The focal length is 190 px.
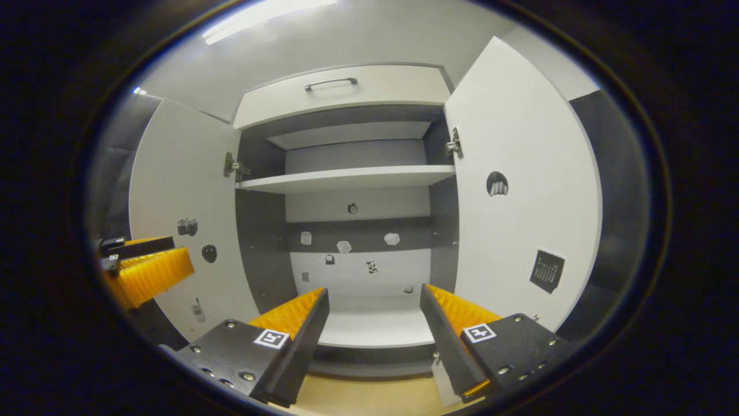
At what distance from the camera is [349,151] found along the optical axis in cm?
58.6

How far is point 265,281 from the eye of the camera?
0.433 metres

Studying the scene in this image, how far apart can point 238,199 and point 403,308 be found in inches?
26.19

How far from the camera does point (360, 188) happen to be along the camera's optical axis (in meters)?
0.550

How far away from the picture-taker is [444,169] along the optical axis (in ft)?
1.112

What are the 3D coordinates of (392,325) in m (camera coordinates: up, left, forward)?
(-0.422, -0.072, 0.509)

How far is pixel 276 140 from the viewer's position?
46.3 cm

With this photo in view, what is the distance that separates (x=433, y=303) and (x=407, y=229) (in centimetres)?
51.2

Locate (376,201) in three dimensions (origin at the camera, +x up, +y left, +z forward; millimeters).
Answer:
(40, -17, 614)

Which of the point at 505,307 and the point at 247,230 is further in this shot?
the point at 247,230

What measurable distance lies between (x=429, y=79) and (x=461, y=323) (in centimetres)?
48.6

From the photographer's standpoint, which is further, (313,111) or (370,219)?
(370,219)

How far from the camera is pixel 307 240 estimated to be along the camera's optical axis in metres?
0.629

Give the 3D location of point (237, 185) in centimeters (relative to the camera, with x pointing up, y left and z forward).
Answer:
(7.1, 30.2, 34.1)

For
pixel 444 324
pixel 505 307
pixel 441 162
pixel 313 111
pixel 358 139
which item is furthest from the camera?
pixel 358 139

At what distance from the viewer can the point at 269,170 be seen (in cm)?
48.5

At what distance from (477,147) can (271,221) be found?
1.815ft

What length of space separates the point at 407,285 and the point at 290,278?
429 mm

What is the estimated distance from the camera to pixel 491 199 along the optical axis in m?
0.227

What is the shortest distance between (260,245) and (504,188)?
1.786 feet

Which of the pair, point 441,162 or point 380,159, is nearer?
point 441,162

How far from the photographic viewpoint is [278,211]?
1.812 feet

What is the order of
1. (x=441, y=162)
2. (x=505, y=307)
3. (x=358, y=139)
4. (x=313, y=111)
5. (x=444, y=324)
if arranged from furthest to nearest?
(x=358, y=139) → (x=441, y=162) → (x=313, y=111) → (x=505, y=307) → (x=444, y=324)
